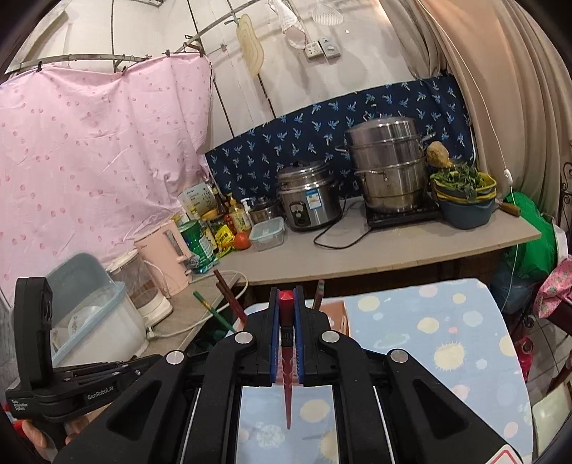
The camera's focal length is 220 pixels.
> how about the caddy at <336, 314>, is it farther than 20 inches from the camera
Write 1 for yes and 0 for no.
0
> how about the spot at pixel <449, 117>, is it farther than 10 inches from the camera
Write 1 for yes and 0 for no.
1
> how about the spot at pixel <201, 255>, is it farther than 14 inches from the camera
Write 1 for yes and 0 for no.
1
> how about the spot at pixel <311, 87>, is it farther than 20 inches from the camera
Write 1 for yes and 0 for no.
1
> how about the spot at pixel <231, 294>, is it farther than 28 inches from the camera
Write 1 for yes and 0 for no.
0
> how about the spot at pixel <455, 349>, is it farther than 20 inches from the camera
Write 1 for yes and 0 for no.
0
